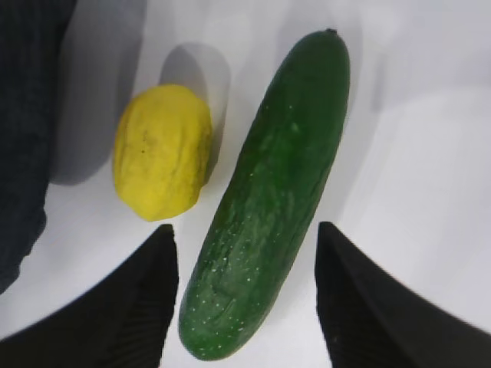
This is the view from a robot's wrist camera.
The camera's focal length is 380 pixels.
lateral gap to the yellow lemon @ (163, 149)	4.1cm to the left
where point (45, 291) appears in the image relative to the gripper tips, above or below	below
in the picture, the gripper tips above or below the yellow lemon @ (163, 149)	below
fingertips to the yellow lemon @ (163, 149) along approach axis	8.8cm
